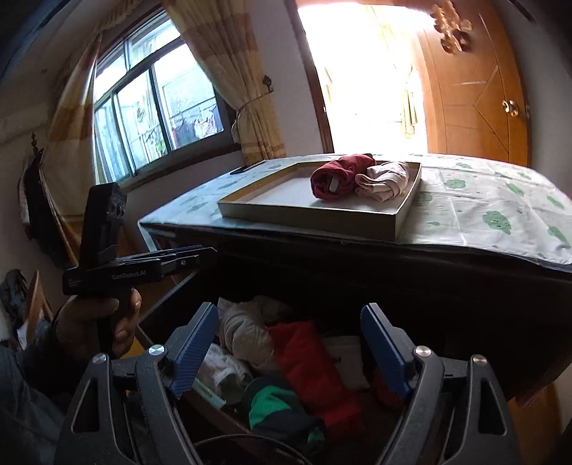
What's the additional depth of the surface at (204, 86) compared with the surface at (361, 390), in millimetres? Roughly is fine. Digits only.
933

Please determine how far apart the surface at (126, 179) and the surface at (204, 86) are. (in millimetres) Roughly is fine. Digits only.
1146

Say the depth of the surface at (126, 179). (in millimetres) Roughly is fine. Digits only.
1578

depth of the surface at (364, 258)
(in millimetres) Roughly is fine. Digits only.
213

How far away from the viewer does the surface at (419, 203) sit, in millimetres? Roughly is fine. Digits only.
256

